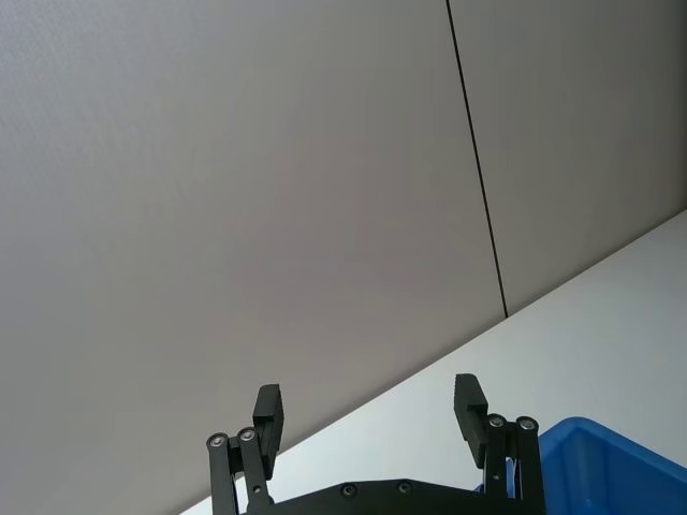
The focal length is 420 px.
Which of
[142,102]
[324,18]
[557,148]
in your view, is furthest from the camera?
[557,148]

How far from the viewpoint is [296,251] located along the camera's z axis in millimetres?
423

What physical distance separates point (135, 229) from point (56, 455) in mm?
203

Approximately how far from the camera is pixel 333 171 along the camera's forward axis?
42.6 centimetres

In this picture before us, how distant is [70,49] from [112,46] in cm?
2.9

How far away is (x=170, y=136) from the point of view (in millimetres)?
356

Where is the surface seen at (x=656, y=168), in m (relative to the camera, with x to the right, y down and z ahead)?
(0.491, -0.130, 0.661)

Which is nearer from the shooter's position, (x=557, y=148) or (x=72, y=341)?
(x=72, y=341)

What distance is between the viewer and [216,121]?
1.214ft

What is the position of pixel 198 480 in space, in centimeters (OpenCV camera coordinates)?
(-14.5, 22.6, 41.3)

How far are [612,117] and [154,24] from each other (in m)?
0.59

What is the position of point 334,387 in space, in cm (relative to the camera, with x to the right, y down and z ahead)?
(-1.2, 15.2, 46.8)

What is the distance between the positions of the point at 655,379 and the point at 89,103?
0.55 meters

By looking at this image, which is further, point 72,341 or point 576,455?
point 72,341

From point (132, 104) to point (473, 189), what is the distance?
0.37m

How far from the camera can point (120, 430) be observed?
14.75 inches

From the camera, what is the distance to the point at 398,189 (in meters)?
0.46

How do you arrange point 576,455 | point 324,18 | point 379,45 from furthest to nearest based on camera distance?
point 379,45
point 324,18
point 576,455

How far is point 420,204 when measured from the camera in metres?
0.48

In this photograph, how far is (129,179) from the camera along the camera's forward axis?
13.69 inches

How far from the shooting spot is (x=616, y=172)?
621mm

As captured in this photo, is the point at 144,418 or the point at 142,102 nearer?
the point at 142,102

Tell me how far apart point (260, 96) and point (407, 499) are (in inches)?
13.70
